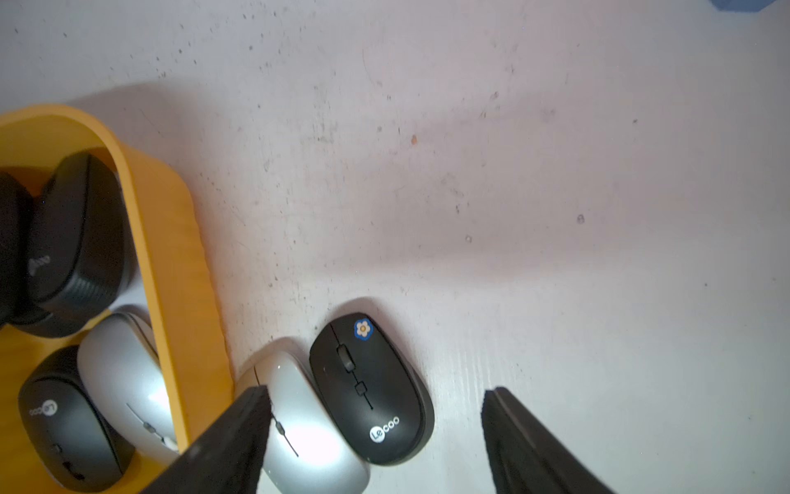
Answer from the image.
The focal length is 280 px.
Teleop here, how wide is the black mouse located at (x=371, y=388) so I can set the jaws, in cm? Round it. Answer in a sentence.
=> From the image, the width of the black mouse located at (x=371, y=388) is estimated at 6 centimeters.
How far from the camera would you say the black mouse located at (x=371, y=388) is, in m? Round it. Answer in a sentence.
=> The black mouse located at (x=371, y=388) has a depth from the camera of 0.17 meters.
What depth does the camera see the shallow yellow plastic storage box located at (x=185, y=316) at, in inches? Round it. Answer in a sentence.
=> The camera is separated from the shallow yellow plastic storage box located at (x=185, y=316) by 7 inches.
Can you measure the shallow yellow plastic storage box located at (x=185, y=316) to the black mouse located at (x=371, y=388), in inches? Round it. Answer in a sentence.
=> Going straight from the shallow yellow plastic storage box located at (x=185, y=316) to the black mouse located at (x=371, y=388) covers 5 inches.
